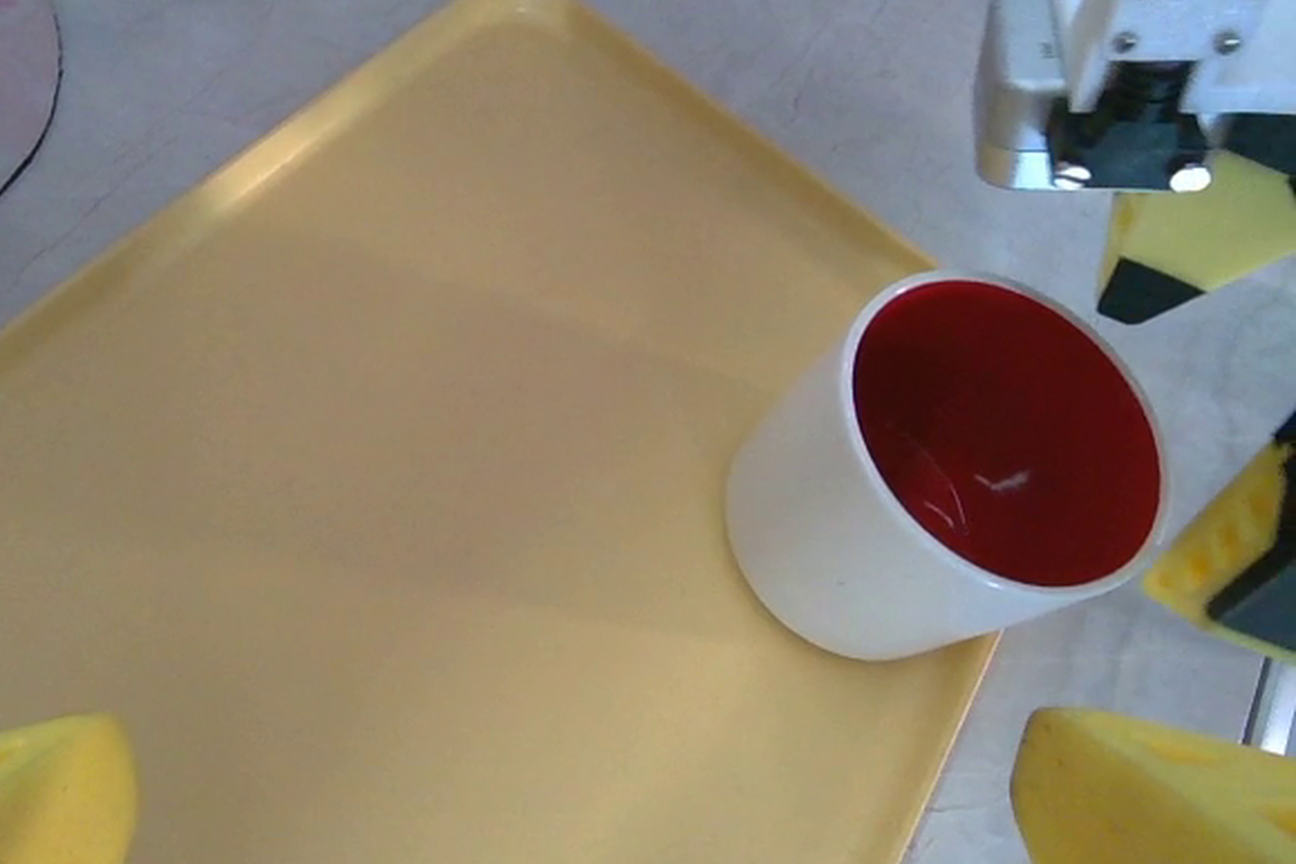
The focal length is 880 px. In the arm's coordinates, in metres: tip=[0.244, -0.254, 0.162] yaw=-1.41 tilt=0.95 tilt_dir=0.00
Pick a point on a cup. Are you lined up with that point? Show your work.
Cup: at (916, 538)
Going straight down, the gripper lands at: (449, 830)
Gap right in the picture: about 0.089 m
Gap up in the picture: about 0.053 m
Picture right, in the arm's axes = (cos(yaw), sin(yaw)) = (cos(-1.41), sin(-1.41)) = (0.160, -0.987)
Picture up, in the arm's axes = (-sin(yaw), cos(yaw)) = (0.987, 0.160)
Move = gap right * picture right + gap up * picture up = 0.089 * (0.160, -0.987) + 0.053 * (0.987, 0.160) = (0.067, -0.079) m
Target = tip + move = (0.244, -0.254) + (0.067, -0.079) = (0.311, -0.333) m
Length of the move = sqrt(0.067^2 + (-0.079)^2) = 0.104 m
Lined up (within 0.02 m)? 0.104 >= 0.02, so no
